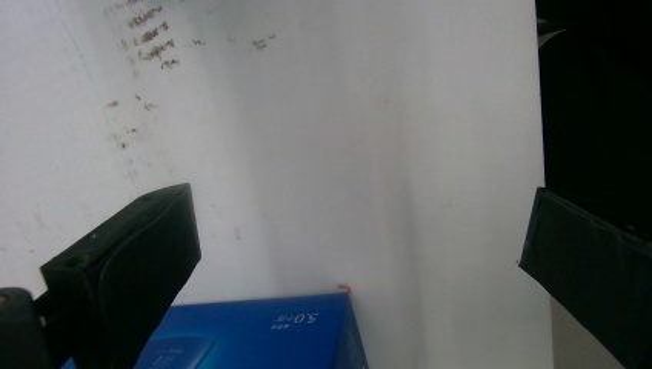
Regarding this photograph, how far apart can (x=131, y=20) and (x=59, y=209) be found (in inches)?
7.12

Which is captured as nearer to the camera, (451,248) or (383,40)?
(383,40)

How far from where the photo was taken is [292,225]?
10.05 inches

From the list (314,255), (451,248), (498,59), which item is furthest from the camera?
(314,255)

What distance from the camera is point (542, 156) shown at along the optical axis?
210mm

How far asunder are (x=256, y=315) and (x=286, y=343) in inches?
1.87

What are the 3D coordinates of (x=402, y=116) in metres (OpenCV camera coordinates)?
(0.049, -0.045, 0.217)

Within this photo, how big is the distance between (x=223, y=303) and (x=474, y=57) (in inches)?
10.55

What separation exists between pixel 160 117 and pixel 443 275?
0.241 meters

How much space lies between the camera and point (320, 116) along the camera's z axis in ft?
0.742

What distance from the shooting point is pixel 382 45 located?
206mm

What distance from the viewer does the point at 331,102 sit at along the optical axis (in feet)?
0.729

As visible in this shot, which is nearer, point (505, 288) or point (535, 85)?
point (535, 85)

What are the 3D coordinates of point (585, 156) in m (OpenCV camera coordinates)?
(0.222, -0.025, 0.284)

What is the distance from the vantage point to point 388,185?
0.233 m

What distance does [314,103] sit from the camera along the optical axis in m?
0.224

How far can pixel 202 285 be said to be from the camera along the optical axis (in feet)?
0.946

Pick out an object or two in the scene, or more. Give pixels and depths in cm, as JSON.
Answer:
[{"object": "box", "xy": [262, 329], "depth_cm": 24.2}]
